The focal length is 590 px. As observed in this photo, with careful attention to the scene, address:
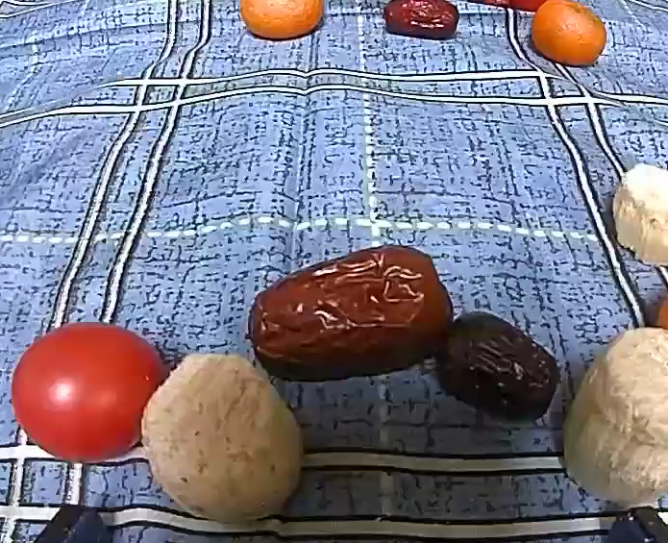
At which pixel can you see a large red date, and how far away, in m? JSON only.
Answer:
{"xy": [349, 314], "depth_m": 0.119}

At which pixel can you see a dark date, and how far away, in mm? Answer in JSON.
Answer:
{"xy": [500, 365], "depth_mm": 117}

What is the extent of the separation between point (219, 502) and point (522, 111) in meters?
0.17

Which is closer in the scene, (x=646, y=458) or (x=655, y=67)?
(x=646, y=458)

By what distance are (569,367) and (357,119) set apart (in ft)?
0.36

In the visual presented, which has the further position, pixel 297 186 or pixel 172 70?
pixel 172 70

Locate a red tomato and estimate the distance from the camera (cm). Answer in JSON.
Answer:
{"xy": [86, 391], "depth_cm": 10.4}

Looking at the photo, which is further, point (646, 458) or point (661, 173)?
point (661, 173)

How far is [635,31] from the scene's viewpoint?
9.92 inches

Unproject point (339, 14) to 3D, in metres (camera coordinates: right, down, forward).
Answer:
(0.002, -0.121, 0.260)

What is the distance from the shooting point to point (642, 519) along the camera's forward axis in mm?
89

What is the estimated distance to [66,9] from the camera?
0.29 meters

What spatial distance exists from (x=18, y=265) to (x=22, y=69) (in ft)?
0.46

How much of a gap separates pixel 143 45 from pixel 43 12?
110 millimetres

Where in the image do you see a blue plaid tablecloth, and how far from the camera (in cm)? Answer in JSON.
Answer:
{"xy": [363, 154], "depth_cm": 18.4}

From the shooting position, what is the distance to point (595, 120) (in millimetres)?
200

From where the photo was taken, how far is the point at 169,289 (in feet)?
0.49

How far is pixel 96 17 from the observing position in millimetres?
277

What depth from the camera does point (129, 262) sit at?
0.515 ft

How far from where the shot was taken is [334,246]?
0.519 ft

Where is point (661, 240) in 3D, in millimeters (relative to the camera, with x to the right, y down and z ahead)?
(91, -11, 147)

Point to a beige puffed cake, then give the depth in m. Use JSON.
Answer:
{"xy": [224, 437], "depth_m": 0.099}
